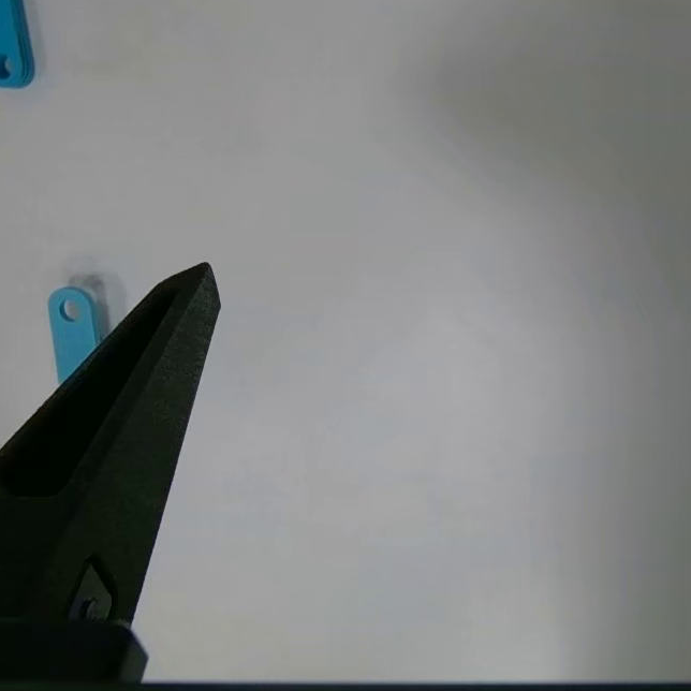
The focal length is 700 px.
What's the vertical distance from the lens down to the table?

About 0.277 meters.

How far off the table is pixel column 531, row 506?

About 0.000 meters.

